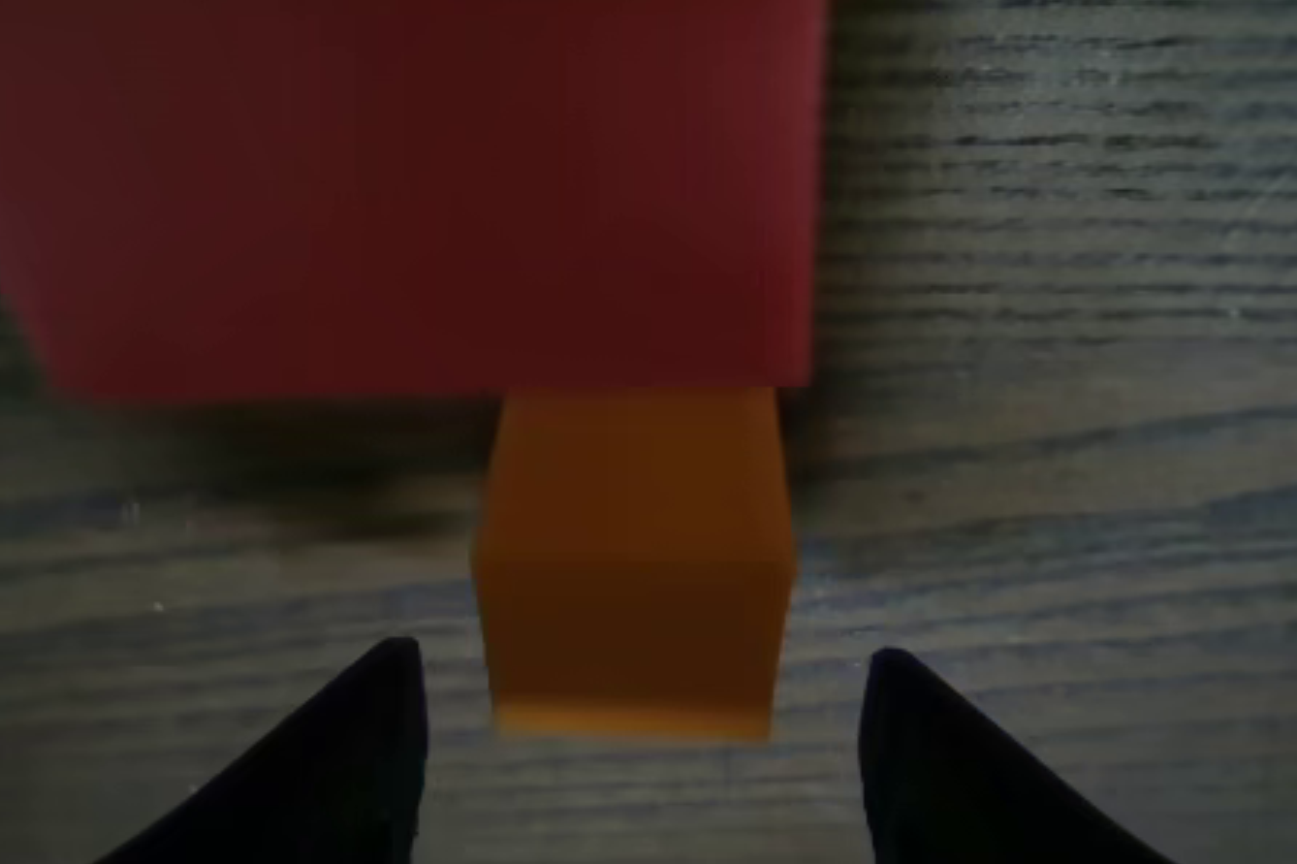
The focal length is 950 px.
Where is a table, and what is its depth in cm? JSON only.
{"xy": [1176, 266], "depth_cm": 8.6}
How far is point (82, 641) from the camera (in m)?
0.12
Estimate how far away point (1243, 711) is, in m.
0.12
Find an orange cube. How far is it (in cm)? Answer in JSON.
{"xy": [629, 554], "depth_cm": 7.2}
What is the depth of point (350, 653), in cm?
12.4
